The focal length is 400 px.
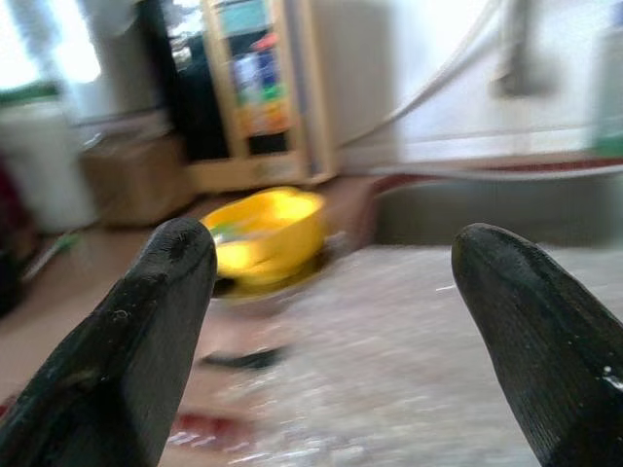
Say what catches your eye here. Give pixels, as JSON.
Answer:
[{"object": "yellow bowl", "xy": [269, 233]}]

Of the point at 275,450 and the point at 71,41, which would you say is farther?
the point at 71,41

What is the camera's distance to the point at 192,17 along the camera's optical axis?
0.51 meters

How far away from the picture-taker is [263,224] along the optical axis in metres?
0.39

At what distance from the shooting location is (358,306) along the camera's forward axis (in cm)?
26.8

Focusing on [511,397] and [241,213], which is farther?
[241,213]

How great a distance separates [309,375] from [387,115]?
0.54 m

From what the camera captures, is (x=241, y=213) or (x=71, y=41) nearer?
(x=241, y=213)

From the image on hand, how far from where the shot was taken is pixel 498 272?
0.267 feet

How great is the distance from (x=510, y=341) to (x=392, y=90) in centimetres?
63.6

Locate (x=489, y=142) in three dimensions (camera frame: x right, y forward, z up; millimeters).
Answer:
(288, 649, 154)

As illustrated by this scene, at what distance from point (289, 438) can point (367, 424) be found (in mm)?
41

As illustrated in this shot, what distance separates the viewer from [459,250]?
0.336ft

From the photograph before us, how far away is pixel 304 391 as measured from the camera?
0.21 meters

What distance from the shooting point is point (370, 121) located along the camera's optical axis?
67.6cm

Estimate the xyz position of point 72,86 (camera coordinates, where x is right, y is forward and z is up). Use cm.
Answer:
(-31.3, 50.2, 19.3)

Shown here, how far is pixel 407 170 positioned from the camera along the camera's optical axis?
62.6 centimetres

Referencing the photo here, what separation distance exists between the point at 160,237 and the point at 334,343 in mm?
175
